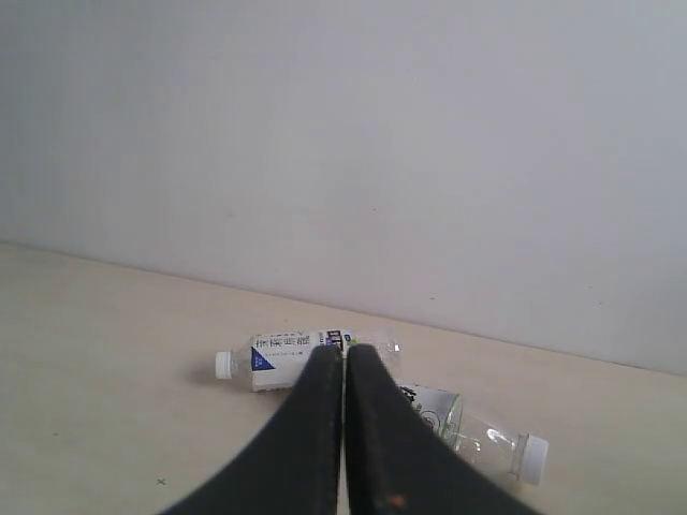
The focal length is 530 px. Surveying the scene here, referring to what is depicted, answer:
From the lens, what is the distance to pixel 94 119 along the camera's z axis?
851mm

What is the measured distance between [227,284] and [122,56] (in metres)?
0.384

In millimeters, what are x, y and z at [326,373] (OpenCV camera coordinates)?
(-3, 26, 100)

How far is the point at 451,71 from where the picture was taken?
2.119 feet

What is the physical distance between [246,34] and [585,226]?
506 mm

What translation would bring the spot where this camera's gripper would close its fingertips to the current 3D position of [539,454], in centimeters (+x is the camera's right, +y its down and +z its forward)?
(16.9, 15.4, 34.0)

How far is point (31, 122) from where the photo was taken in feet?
2.932

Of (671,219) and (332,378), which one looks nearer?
(332,378)

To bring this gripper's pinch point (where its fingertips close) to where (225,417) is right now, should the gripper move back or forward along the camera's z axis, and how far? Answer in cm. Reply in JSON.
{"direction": "forward", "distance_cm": 44.5}

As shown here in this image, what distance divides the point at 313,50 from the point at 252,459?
0.679 metres

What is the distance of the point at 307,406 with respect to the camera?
8.8 centimetres

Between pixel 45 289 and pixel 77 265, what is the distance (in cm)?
9.6

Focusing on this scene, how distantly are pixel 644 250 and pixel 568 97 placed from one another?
209mm

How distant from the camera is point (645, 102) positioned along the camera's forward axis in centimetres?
58.9

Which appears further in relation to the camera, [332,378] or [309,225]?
[309,225]

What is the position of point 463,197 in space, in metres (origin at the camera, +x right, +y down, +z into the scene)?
(0.160, -0.052, 0.697)

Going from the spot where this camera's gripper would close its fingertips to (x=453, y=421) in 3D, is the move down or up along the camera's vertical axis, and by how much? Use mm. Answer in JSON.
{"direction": "down", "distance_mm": 133}

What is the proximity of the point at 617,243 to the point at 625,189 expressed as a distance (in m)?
0.068

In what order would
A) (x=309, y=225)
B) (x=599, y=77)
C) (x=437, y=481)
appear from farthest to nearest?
(x=309, y=225), (x=599, y=77), (x=437, y=481)

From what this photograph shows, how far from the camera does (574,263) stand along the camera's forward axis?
2.230ft

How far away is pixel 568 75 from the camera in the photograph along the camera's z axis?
605 mm

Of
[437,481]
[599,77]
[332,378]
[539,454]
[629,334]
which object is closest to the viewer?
[437,481]

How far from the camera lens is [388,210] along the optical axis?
740mm

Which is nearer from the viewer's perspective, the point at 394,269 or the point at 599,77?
the point at 599,77

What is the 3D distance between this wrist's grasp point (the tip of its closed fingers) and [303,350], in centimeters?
47.7

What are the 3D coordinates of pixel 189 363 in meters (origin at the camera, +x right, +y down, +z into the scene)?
(-0.189, 0.156, 0.658)

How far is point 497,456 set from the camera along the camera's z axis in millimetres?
477
